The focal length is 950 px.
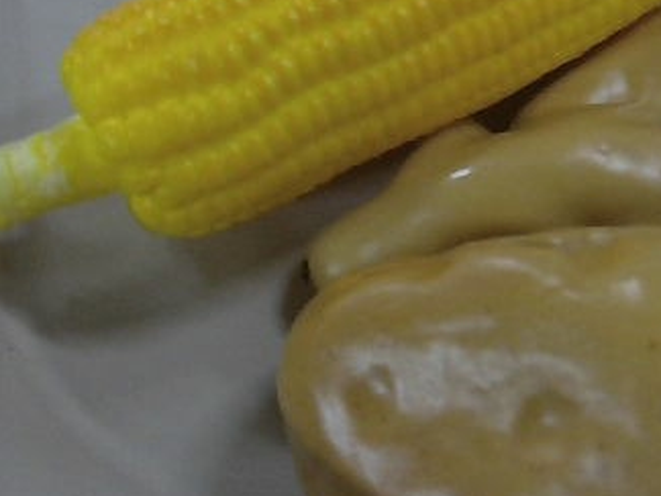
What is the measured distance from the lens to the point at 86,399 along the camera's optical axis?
0.682 ft

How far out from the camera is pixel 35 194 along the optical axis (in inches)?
7.90

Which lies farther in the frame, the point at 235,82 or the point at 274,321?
the point at 274,321

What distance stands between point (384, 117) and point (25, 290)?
0.293ft

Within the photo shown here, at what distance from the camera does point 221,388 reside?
21.0 cm

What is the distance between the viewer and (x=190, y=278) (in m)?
0.222

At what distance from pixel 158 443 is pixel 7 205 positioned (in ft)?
0.192

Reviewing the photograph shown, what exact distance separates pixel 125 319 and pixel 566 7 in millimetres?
121

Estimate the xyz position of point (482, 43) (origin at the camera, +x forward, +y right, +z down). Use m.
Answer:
(0.202, 0.033, -0.044)

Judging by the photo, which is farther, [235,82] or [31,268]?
[31,268]

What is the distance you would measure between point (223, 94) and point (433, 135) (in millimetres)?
51

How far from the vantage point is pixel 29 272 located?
0.723 feet

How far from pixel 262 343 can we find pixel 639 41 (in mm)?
111

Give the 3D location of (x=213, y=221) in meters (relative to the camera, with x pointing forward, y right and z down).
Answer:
(0.207, -0.025, -0.006)

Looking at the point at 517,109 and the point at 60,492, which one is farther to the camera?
the point at 517,109

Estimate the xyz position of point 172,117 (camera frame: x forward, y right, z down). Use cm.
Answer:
(19.1, -3.2, -2.6)

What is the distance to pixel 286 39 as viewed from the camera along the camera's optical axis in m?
0.192

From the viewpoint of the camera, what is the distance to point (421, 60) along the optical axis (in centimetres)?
20.0

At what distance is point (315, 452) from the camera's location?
16.4 centimetres

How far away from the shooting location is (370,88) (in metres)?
0.199

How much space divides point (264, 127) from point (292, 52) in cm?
1.7
